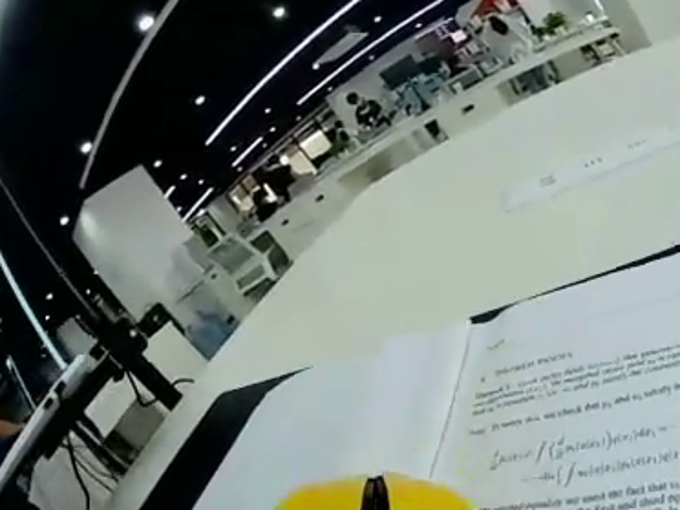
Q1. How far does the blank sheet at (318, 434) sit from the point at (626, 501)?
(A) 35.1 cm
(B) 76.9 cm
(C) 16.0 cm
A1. C

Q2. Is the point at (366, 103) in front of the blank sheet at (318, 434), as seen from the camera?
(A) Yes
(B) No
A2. B

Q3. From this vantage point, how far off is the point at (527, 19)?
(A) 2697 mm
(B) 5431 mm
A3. B

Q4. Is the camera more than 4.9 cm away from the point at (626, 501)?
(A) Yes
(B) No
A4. A

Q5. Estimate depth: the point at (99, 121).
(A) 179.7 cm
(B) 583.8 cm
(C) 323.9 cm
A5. C

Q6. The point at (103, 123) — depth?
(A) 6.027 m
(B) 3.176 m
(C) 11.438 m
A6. B

